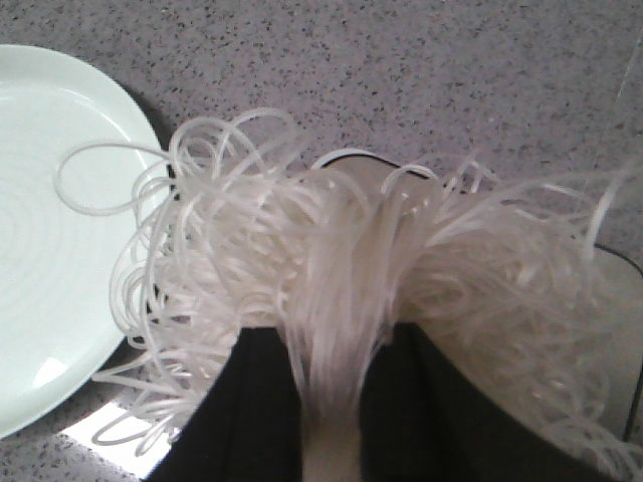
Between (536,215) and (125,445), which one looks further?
(536,215)

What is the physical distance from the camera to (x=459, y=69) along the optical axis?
255 millimetres

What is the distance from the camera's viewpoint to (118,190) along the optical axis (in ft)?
0.751

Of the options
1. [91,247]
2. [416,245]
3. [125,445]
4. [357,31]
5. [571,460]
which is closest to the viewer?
[571,460]

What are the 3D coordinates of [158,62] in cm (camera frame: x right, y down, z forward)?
(-8.3, -8.6, 25.8)

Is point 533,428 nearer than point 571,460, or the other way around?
point 571,460

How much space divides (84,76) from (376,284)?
19.7 centimetres

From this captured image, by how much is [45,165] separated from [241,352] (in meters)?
0.189

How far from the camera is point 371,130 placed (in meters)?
0.244

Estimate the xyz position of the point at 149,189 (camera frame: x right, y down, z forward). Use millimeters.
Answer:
(-75, -18, 221)

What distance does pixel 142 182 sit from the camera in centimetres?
22.7

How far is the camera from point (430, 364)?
3.57 inches

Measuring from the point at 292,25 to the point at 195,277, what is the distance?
0.576 feet

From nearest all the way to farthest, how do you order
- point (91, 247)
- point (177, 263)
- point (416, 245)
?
point (416, 245) < point (177, 263) < point (91, 247)

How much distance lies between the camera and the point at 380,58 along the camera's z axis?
258 mm

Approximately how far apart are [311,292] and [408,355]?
0.081 ft

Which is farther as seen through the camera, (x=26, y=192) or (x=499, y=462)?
(x=26, y=192)

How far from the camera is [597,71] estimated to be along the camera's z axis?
25.3 cm

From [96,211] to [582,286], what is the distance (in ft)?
0.646

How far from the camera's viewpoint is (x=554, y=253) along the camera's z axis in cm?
14.4

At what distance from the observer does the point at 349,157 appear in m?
0.237

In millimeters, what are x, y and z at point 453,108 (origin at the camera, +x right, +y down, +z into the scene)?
(67, -60, 247)

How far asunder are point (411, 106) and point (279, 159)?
0.235ft
